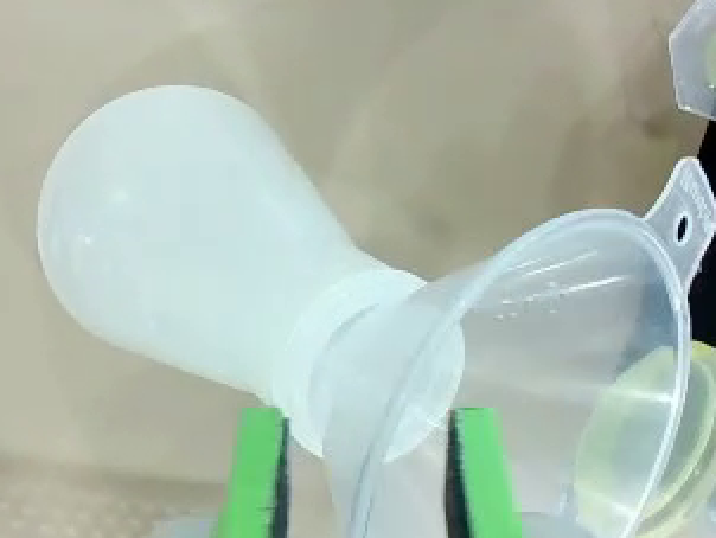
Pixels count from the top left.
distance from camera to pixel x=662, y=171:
18.6 in
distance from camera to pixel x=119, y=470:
13.9 in
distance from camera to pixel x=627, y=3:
16.7 in
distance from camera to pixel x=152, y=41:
12.2 in
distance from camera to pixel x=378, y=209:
15.0 in
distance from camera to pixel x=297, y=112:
13.7 in
